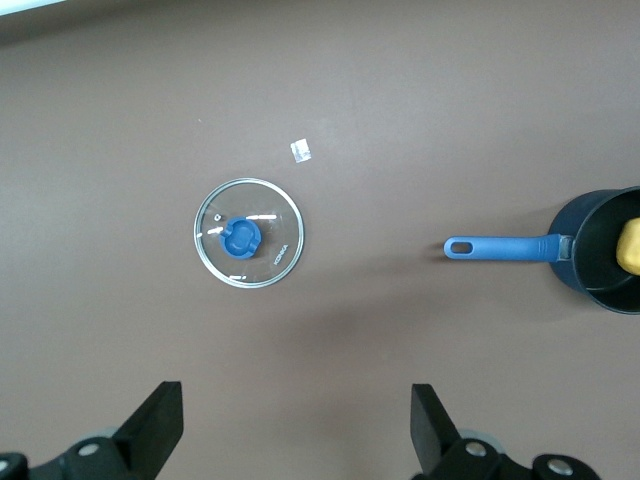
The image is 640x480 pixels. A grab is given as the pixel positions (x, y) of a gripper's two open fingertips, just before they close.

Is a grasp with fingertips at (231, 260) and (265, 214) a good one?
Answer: Yes

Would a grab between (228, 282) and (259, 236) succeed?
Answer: No

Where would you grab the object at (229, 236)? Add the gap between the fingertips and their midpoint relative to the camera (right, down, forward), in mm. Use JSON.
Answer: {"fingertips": [[233, 211], [256, 259]], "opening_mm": 79, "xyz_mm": [-117, -13, 584]}

